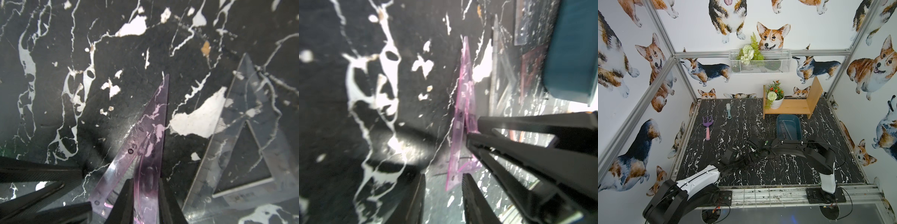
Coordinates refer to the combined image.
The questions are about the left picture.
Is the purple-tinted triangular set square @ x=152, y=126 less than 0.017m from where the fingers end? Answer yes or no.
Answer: No.
